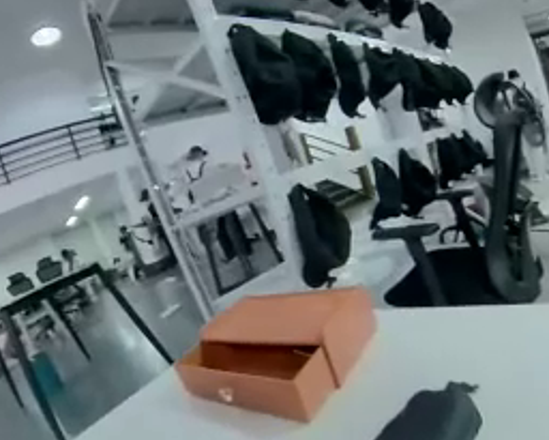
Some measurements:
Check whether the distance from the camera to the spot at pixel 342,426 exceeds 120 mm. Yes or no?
Yes
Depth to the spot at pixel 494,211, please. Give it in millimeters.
970 mm
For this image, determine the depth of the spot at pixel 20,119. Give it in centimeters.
477.3 cm
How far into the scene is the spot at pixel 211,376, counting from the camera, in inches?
15.5 in
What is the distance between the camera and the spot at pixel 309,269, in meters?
0.792 m
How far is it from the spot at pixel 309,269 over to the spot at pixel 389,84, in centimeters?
80.7 cm
